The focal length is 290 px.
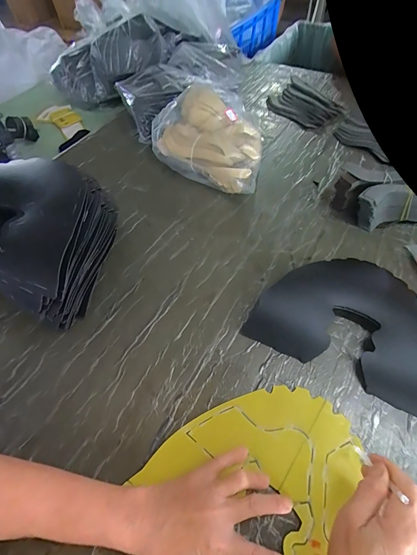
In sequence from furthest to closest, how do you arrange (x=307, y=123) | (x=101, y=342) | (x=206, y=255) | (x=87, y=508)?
(x=307, y=123) → (x=206, y=255) → (x=101, y=342) → (x=87, y=508)

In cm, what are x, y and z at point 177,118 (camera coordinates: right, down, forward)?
(-6.5, -33.5, 60.7)

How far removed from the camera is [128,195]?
0.620 meters

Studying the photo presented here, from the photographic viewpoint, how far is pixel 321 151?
66.1cm

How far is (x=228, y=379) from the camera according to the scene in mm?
396

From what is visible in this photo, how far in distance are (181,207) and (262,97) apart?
454 mm

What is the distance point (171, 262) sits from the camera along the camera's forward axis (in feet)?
1.661

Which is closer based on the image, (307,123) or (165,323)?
(165,323)

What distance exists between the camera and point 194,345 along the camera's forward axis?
42.1 centimetres

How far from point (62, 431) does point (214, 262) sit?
32.5 centimetres

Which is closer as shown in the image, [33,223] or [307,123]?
[33,223]

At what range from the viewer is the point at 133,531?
0.271 metres

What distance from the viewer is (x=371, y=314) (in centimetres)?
41.9

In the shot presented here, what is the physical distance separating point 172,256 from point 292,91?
592mm

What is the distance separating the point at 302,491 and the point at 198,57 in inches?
36.70

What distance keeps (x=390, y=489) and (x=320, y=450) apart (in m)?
0.090

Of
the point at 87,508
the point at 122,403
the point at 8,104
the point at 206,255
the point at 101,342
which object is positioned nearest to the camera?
the point at 87,508

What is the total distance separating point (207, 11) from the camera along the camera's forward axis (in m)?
0.758

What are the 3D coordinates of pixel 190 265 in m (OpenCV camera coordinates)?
(-0.032, -0.020, 0.501)

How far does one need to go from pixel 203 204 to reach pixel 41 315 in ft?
1.172

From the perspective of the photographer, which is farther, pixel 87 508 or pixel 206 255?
pixel 206 255

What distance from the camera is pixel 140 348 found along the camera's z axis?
0.422 m

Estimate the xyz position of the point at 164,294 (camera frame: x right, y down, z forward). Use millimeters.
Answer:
(-73, 28, 471)
